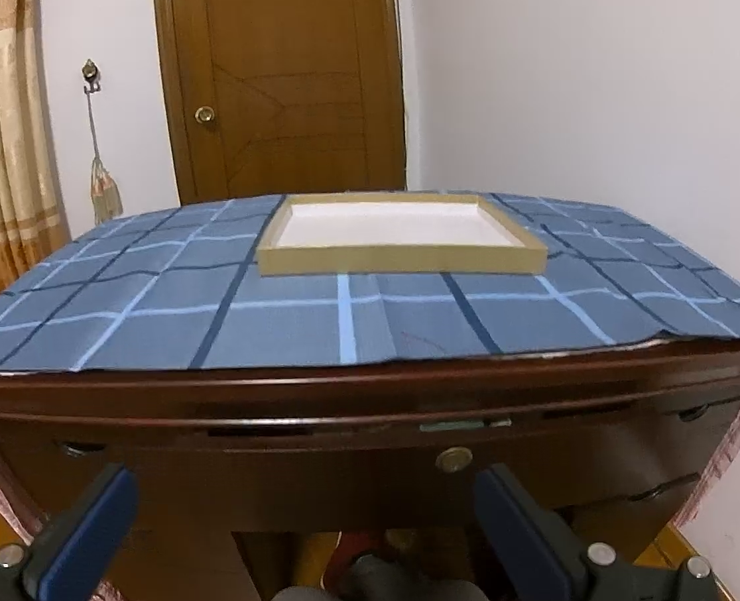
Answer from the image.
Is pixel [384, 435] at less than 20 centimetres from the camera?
no

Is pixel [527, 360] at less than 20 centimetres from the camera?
no

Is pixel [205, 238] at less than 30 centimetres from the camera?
no

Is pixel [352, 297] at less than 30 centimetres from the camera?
no

